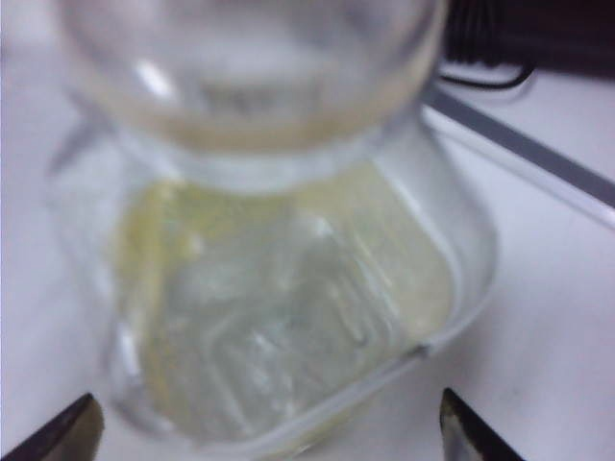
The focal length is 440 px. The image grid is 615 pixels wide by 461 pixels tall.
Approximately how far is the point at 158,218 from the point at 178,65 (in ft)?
0.344

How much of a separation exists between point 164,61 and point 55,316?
15.6cm

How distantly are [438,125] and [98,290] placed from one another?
19.1cm

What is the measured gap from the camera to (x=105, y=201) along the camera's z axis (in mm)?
212

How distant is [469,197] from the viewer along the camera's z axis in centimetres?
22.2

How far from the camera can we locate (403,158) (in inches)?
9.15

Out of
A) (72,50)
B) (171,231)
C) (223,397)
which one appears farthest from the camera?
(72,50)

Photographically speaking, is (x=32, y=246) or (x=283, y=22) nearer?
(x=32, y=246)

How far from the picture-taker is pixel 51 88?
9.71 inches

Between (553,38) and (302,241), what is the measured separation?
0.184 meters

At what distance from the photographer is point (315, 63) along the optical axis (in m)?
0.264

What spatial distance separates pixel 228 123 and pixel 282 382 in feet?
0.463

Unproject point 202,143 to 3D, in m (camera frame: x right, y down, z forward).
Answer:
(-0.059, -0.045, 0.231)

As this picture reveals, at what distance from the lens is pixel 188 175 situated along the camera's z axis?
0.720 ft

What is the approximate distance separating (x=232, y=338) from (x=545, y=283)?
0.464ft

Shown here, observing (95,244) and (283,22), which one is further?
(283,22)

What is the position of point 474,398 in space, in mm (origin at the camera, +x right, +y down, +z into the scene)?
(64, 67, 174)

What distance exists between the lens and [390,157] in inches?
9.12

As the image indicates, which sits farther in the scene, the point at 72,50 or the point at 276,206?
the point at 72,50

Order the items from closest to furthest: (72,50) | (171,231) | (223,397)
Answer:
(223,397) → (171,231) → (72,50)

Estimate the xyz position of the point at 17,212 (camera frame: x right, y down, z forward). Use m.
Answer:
(-0.139, -0.008, 0.207)

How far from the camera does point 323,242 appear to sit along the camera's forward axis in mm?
203

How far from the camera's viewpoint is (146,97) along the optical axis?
0.245m
